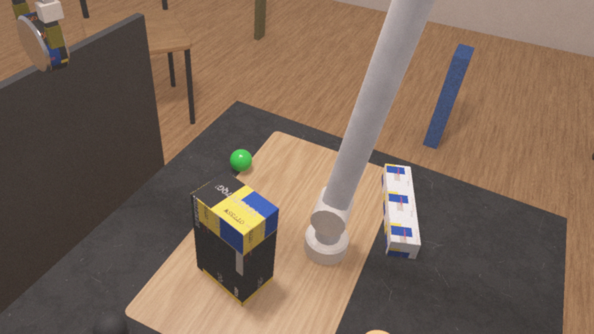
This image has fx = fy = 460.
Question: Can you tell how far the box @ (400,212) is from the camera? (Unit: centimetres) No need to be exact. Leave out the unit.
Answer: 80

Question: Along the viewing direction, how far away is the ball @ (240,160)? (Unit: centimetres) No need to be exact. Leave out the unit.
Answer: 87

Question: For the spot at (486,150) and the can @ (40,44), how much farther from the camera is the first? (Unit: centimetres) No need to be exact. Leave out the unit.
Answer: 184

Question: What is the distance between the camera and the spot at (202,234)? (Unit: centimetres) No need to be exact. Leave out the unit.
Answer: 66

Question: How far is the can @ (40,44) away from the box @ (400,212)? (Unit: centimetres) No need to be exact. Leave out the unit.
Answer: 61

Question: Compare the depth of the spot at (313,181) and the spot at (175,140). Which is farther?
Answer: spot at (175,140)

